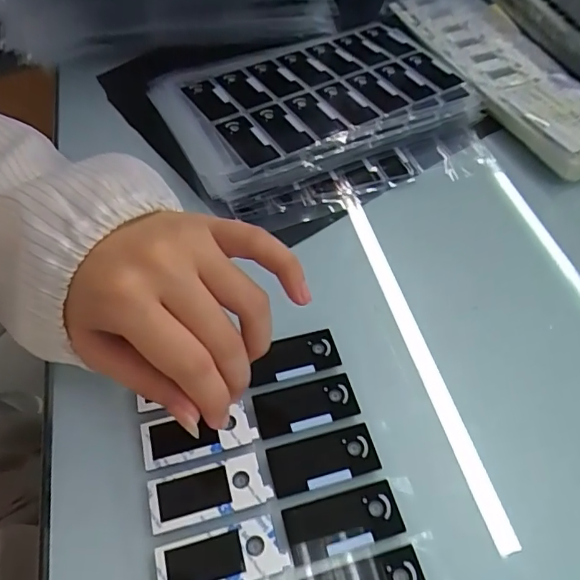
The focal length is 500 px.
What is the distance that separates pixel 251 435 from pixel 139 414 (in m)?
0.067

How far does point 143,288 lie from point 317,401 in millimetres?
134

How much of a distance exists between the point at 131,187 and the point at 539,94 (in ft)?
1.232

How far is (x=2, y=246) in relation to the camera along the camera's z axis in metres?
0.238

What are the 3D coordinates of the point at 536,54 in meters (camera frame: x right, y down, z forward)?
(0.230, -0.220, 0.462)

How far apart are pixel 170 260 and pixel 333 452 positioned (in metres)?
0.142

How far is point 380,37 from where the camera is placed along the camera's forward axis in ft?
1.637

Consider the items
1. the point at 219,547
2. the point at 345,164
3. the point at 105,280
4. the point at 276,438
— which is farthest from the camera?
the point at 345,164

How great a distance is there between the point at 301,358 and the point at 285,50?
0.323 metres

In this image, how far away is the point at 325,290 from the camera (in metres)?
0.410

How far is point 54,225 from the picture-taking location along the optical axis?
0.731 feet

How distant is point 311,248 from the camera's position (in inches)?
14.74

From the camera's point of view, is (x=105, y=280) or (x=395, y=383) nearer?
(x=105, y=280)

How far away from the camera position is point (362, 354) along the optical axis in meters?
0.450

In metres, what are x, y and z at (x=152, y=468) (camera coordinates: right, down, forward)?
(-0.074, 0.096, 0.268)

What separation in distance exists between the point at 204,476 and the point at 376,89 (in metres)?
0.354

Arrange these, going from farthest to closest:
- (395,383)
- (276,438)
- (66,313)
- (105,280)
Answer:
(395,383)
(276,438)
(66,313)
(105,280)

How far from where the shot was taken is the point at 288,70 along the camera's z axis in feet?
1.547

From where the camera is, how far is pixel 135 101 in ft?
1.467

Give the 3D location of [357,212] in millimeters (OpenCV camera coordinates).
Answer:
(55, -63, 401)

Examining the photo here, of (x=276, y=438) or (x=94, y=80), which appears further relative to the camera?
(x=94, y=80)

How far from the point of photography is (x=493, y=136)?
17.68 inches

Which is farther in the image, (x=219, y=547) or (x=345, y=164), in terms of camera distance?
(x=345, y=164)
